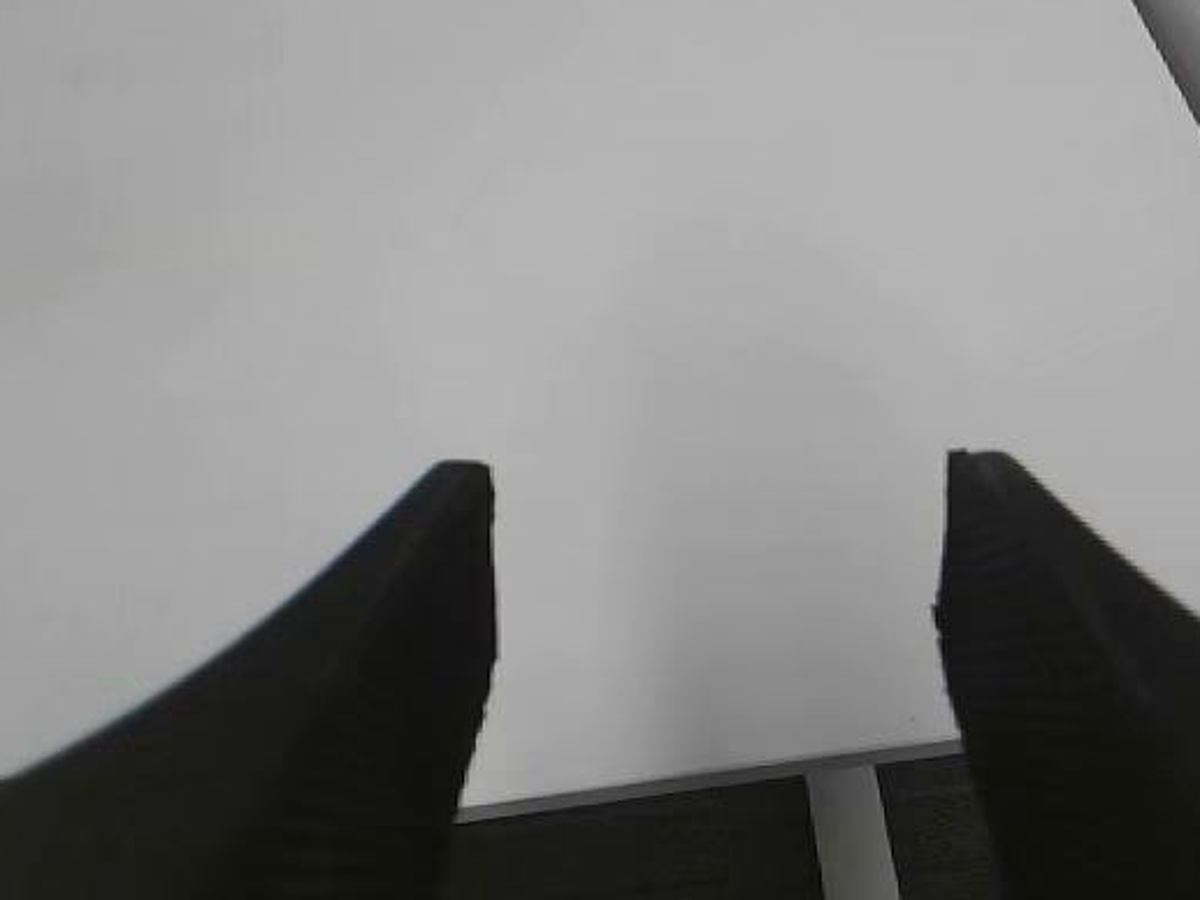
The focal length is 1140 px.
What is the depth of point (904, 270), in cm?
43.4
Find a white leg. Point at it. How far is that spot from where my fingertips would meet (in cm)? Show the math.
Where the fingertips would meet: pixel (723, 540), depth ~ 12.1 cm
White leg: pixel (850, 829), depth ~ 94.3 cm
Ahead = object depth - fingertip depth = 94.3 - 12.1 = 82.2 cm
Right of the fingertips ~ 9.7 cm
Down from the fingertips ~ 40.9 cm
Total distance = sqrt(ahead**2 + right**2 + down**2) = sqrt(82.2**2 + 9.7**2 + 40.9**2) = 92.3 cm
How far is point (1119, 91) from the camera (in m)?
0.50
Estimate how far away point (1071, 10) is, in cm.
52.9
